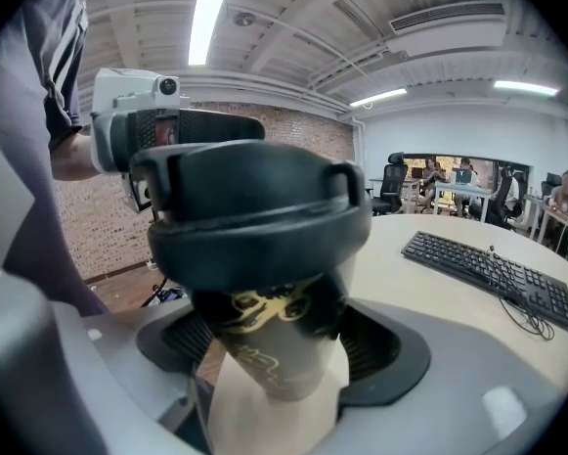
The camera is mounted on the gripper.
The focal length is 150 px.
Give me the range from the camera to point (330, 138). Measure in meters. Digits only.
3.120
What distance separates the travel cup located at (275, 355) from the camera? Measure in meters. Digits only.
0.069
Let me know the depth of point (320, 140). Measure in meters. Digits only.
2.974
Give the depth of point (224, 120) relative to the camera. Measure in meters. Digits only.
0.108
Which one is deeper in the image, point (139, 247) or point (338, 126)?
point (338, 126)
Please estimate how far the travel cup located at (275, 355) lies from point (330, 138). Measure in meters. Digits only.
3.912
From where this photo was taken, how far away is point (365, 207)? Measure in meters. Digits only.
0.059
